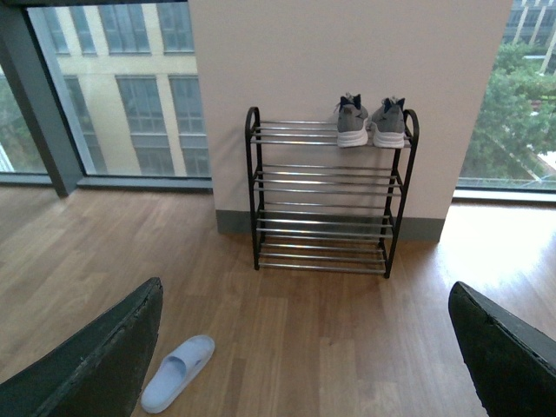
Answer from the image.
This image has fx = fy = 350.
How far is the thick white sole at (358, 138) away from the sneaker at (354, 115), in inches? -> Best guess: 2.8 in.
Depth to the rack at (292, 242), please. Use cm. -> Close to 133.1 cm.
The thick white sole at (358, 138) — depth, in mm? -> Its depth is about 992 mm.
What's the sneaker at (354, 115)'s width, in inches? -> I'd put it at 3.2 in.
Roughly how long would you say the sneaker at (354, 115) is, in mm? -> I'd say 137 mm.
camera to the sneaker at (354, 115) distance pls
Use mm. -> The depth is 955 mm.
